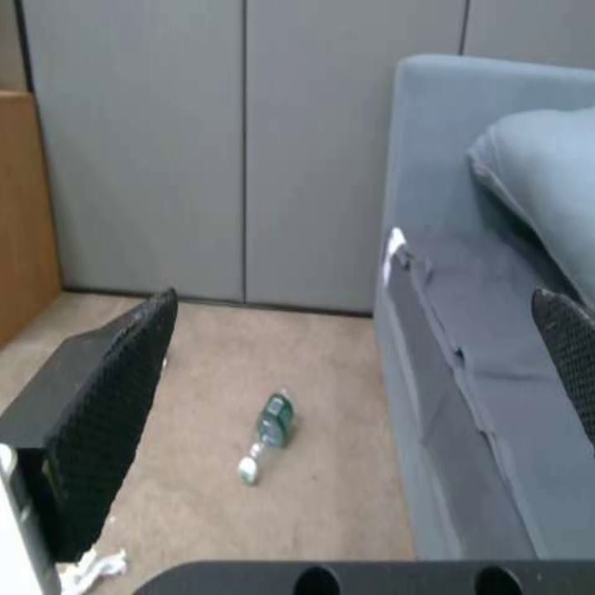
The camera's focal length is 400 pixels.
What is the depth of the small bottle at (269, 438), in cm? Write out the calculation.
True size: about 6.1 cm
Edges: (256, 433), (285, 445)
Apparent size = sqrt((285 - 256)^2 + (445 - 433)^2) = 31 px
Distance from the camera = focal length * true size / apparent size = 400 * 6.1 / 31 = 78.7 cm
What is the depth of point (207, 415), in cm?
84.6
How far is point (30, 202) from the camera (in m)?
1.080
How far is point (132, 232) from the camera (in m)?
1.198
